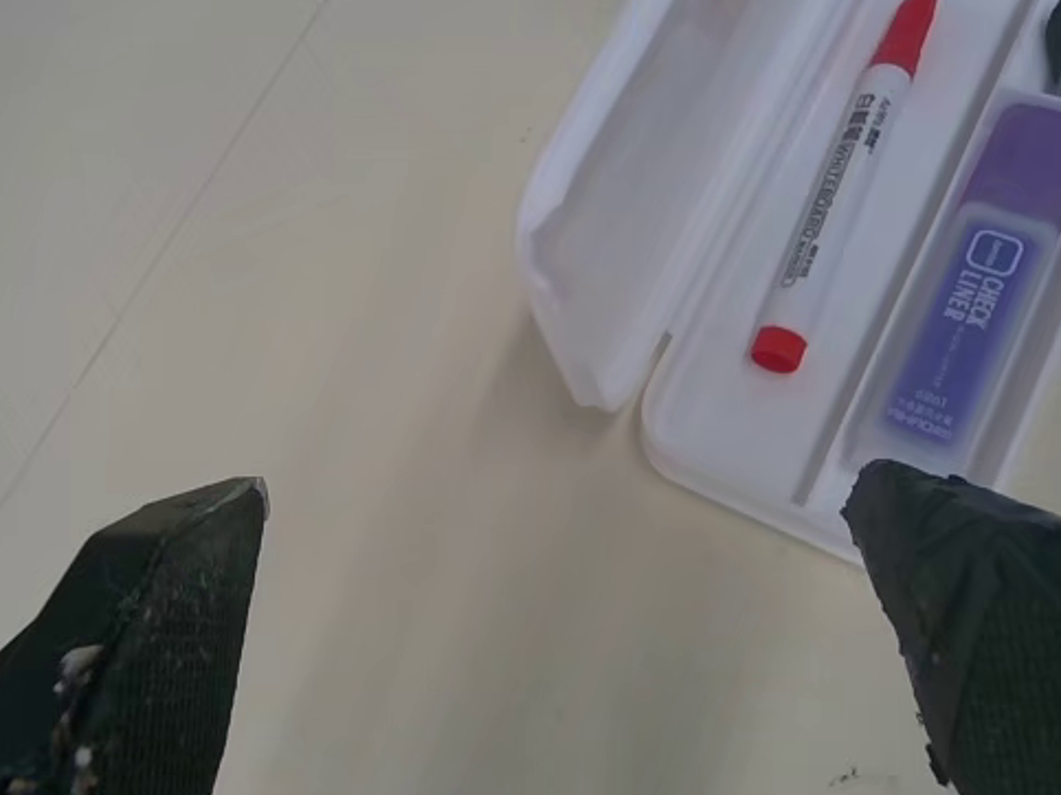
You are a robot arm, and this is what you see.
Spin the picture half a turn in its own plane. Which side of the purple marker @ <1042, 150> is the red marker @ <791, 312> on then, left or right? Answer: Right.
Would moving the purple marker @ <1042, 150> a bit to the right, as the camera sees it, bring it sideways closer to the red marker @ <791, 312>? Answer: No.
